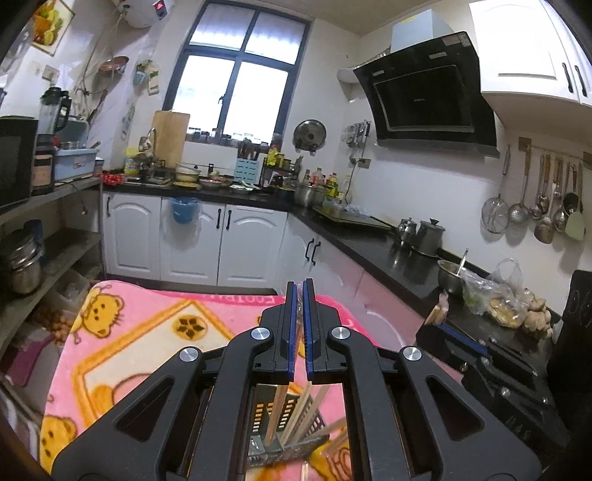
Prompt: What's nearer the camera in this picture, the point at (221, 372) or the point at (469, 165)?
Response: the point at (221, 372)

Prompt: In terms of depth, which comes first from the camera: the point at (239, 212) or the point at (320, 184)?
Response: the point at (239, 212)

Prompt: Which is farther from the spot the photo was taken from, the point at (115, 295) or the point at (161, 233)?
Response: the point at (161, 233)

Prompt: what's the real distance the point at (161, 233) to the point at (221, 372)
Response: about 146 cm

